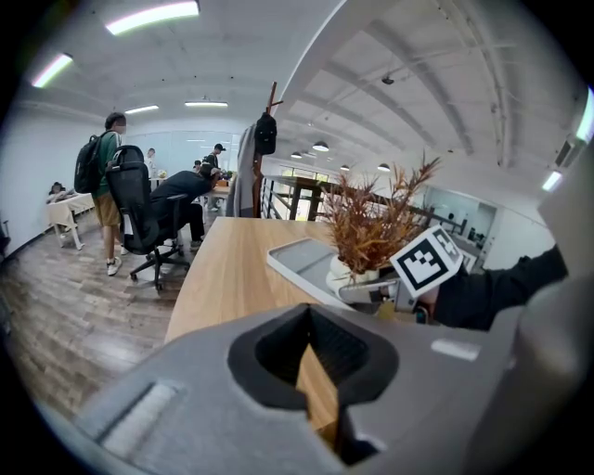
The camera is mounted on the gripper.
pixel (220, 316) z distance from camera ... 20.2 centimeters.
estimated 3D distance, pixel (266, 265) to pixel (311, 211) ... 72.6 centimeters.
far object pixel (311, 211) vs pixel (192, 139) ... Pixel (192, 139).
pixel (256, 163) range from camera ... 92.0 centimeters.
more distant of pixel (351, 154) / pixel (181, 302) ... Pixel (351, 154).
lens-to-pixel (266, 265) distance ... 37.2 centimeters.
